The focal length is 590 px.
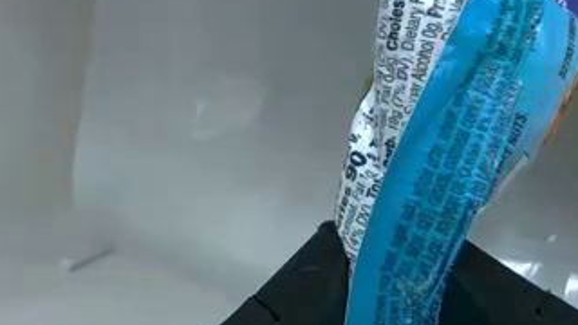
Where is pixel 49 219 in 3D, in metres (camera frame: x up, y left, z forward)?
(-0.020, 0.082, 0.211)

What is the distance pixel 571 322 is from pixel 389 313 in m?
0.024

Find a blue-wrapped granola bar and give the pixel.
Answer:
(472,138)

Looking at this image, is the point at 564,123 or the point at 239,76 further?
the point at 239,76

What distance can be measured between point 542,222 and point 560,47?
0.092 m

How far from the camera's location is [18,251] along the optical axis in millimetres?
197

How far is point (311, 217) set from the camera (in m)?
0.188

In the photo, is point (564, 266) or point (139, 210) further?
point (139, 210)

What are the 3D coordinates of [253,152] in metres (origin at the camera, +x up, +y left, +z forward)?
(0.003, 0.011, 0.192)

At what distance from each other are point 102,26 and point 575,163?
6.16 inches

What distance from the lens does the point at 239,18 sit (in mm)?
185

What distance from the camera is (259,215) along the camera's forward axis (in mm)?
196

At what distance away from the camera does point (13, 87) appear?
189mm

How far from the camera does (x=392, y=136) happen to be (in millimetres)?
79

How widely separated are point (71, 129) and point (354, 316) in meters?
0.159

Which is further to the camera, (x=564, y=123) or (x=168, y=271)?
(x=168, y=271)

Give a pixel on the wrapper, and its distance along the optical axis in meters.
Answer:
(396, 304), 0.081 meters

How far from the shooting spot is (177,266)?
21.1cm

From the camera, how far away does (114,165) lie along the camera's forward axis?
21.3 cm
